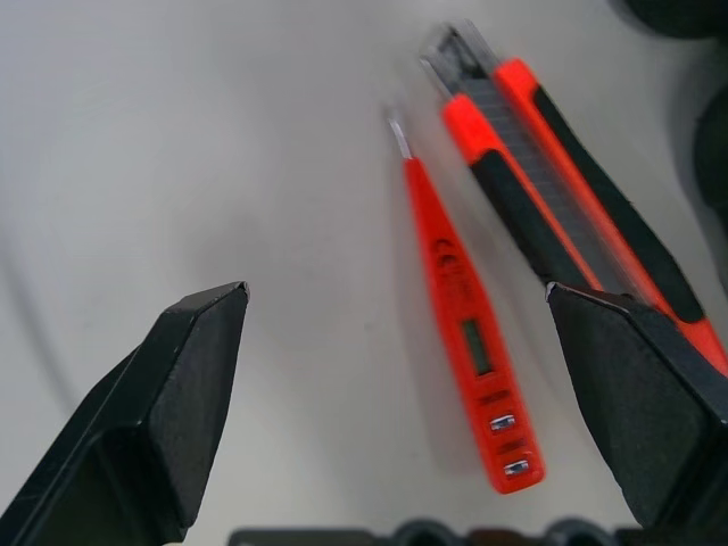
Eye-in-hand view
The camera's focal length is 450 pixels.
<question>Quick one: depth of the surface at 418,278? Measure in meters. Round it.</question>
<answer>Roughly 0.14 meters from the viewpoint.</answer>
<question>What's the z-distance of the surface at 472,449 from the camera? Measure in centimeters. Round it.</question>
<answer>Its depth is about 14 centimeters.</answer>
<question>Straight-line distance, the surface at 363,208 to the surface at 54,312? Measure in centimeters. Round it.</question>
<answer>Somewhere around 10 centimeters.</answer>
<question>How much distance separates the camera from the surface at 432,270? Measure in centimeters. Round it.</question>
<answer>Looks like 14 centimeters.</answer>
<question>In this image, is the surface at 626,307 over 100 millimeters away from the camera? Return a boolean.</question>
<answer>false</answer>
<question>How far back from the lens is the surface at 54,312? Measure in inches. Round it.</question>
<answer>I'd say 5 inches.</answer>
